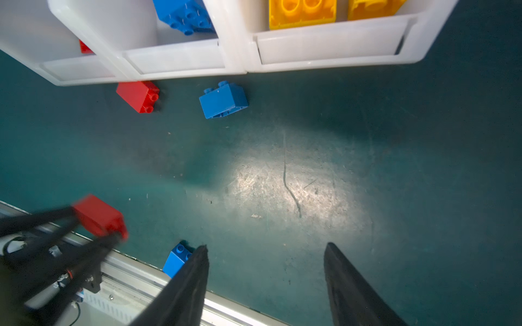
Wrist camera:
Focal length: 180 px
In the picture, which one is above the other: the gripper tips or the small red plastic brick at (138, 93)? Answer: The small red plastic brick at (138, 93) appears above the gripper tips in the picture.
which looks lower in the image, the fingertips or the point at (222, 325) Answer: In the image, the point at (222, 325) appears lower than the fingertips.
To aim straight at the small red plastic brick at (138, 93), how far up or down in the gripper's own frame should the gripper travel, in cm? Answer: It's 5.2 cm up.
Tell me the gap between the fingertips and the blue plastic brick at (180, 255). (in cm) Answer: Distance is 19.5 cm.
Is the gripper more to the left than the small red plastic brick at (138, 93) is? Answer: no
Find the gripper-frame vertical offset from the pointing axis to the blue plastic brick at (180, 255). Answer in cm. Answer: It's 13.2 cm down.
